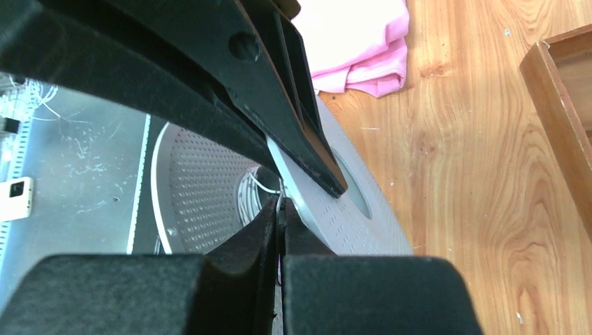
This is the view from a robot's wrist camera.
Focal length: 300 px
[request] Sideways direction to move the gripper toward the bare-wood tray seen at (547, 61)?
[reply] Right.
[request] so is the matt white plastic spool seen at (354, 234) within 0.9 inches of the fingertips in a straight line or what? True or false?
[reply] False.
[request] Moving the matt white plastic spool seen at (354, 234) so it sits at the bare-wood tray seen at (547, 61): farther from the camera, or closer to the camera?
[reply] Farther.
